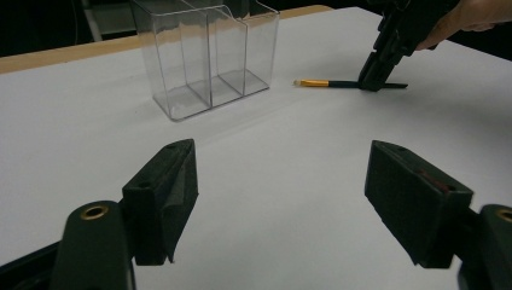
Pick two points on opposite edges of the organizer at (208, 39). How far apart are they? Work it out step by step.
True span: about 12.9 cm
Edges: (145, 60), (272, 60)
Apparent span = 272 - 145 = 127 px
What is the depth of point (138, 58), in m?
0.351
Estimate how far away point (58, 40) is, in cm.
146.2
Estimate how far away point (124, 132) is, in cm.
24.4
